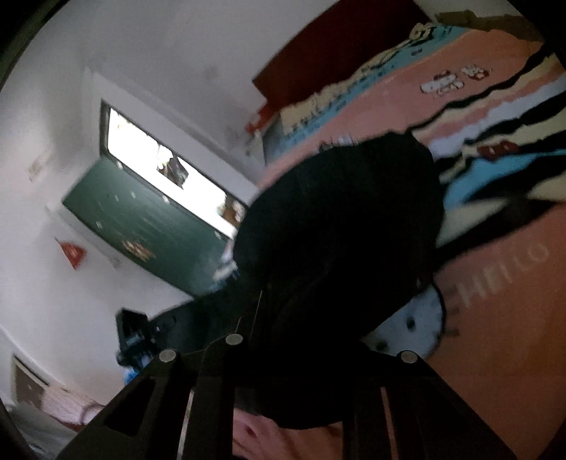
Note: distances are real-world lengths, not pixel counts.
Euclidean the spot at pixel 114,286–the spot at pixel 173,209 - 41.2 in
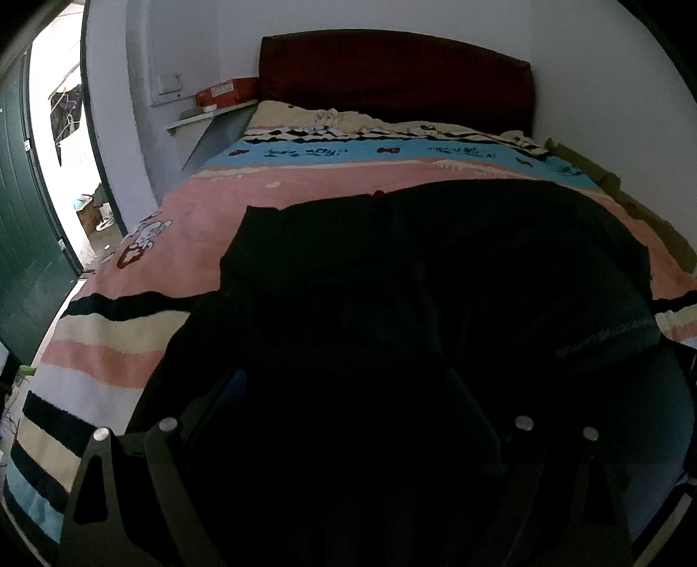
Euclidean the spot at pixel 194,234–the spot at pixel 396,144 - 27.8 in
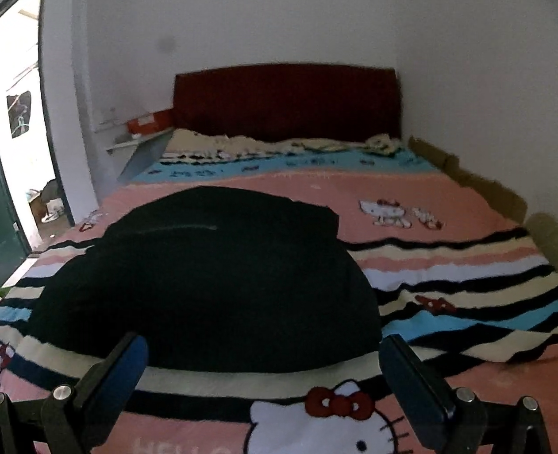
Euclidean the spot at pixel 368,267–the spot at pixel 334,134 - 51.3 in
